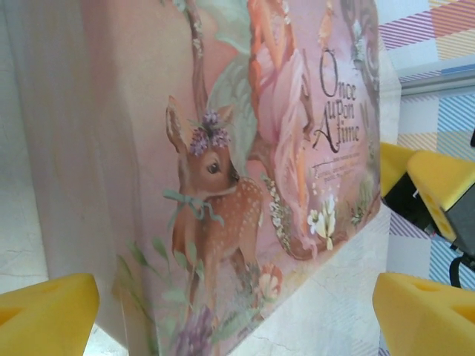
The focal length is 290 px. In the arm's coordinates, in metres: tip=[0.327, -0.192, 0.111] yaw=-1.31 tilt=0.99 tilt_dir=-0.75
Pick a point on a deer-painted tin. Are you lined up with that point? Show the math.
Deer-painted tin: pixel (223, 148)
Going straight down, the gripper lands at: (214, 283)
Gap right in the picture ≈ 0.004 m
Gap up in the picture ≈ 0.046 m
Picture right, in the arm's axes = (cos(yaw), sin(yaw)) = (cos(-1.31), sin(-1.31)) = (0.258, -0.966)
Picture up, in the arm's axes = (-sin(yaw), cos(yaw)) = (0.966, 0.258)
Move = gap right × picture right + gap up × picture up = 0.004 × (0.258, -0.966) + 0.046 × (0.966, 0.258) = (0.045, 0.008) m
New position = tip + move = (0.327, -0.192) + (0.045, 0.008) = (0.372, -0.184) m
Distance to move = √(0.045² + 0.008²) = 0.046 m
Lined up (within 0.02 m)? 0.046 ≥ 0.02, so no
